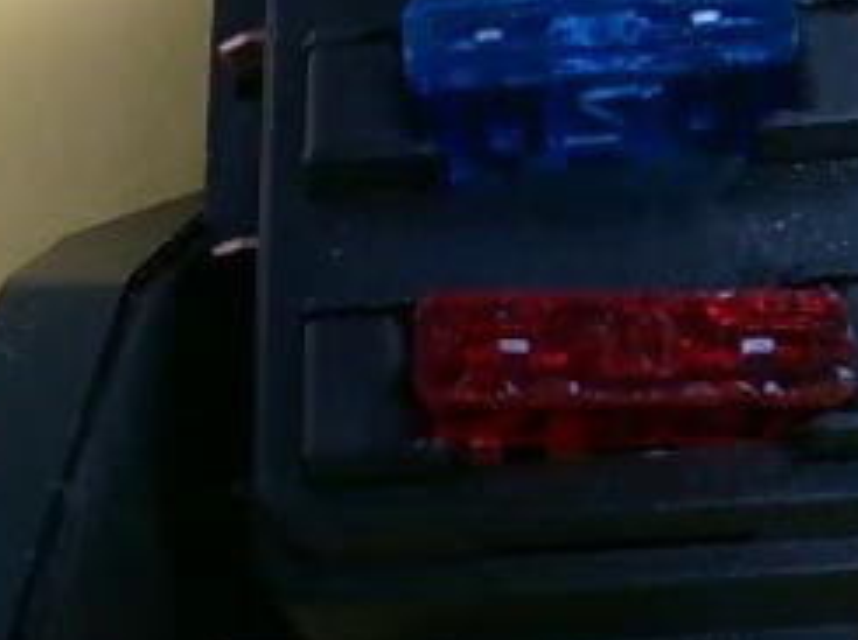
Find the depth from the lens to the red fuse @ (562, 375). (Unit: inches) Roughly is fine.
About 3 inches
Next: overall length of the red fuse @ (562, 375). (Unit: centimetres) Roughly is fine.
About 2 centimetres
